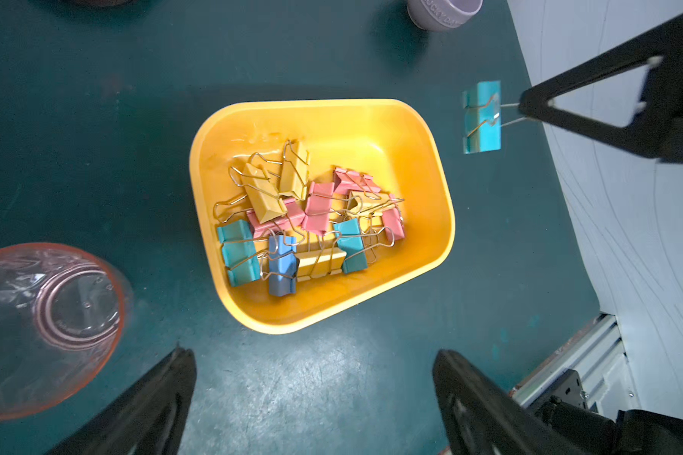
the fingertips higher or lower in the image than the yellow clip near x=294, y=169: lower
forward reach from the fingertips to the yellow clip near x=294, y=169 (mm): 181
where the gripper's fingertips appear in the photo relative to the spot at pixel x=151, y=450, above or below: above
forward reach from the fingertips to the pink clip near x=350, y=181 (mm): 206
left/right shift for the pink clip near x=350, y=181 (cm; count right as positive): +4
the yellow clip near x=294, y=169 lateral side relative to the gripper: left
